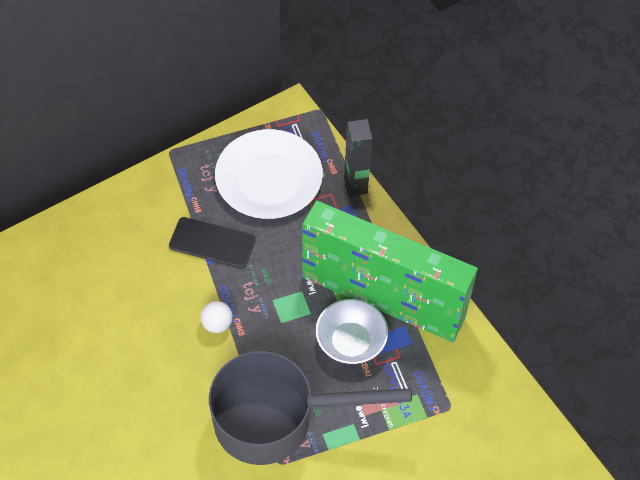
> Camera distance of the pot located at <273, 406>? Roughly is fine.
2.1 metres.
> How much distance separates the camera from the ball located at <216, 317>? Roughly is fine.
2.2 metres.
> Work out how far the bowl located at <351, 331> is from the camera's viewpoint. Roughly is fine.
2.2 metres.
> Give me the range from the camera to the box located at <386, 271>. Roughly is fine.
2.1 metres.
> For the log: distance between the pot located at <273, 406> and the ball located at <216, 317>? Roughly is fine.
0.2 metres.
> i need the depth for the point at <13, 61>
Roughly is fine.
2.1 metres.
